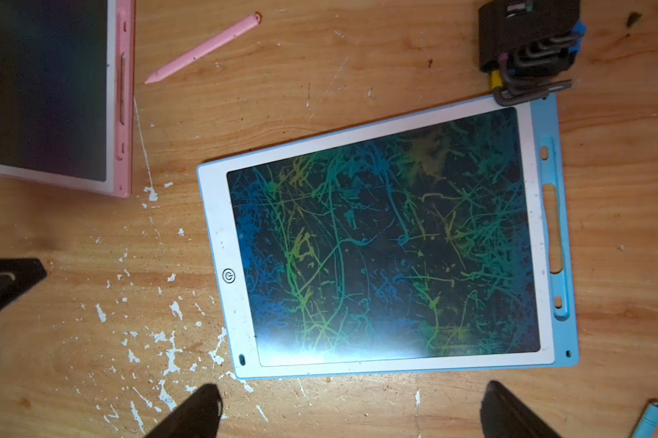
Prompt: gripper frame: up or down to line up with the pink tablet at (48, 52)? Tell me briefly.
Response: Move the gripper up.

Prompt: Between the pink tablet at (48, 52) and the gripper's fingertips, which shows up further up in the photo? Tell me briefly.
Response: In the photo, the pink tablet at (48, 52) appears further up.

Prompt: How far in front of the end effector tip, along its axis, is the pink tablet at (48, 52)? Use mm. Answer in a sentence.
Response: Counting only the direction the gripper points, the pink tablet at (48, 52) is ahead of the jaw tips by 262 mm.

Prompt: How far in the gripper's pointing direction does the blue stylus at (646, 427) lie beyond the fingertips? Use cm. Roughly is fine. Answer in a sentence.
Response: The along-axis distance from the fingertips to the blue stylus at (646, 427) works out to 6 cm.

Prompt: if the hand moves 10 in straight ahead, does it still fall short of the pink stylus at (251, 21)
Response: No

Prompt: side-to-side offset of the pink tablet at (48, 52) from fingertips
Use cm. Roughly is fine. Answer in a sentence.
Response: I need to move sideways to line up with the pink tablet at (48, 52), and the move is 31 cm left.

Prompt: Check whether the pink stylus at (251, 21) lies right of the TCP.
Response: No

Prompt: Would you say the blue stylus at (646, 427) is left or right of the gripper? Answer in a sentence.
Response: In the photo, the blue stylus at (646, 427) is found to the right of the gripper.

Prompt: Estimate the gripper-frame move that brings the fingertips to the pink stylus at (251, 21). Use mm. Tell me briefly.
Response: Shift 86 mm left, 138 mm up and 215 mm forward.

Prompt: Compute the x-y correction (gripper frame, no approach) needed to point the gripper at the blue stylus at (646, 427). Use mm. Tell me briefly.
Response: Shift 205 mm right and 108 mm down.

